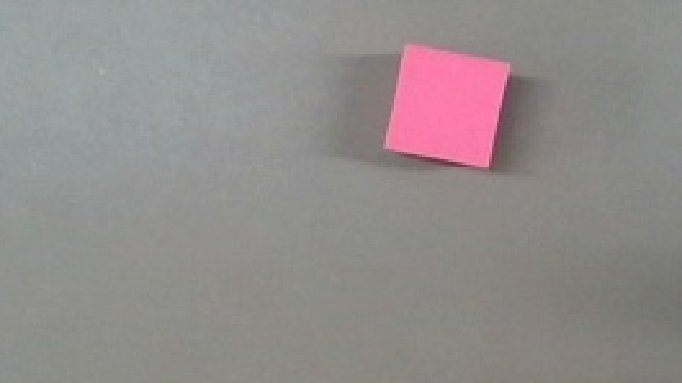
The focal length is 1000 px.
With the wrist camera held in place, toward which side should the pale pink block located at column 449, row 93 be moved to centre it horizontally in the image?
left
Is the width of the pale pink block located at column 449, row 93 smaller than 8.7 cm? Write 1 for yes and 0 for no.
1
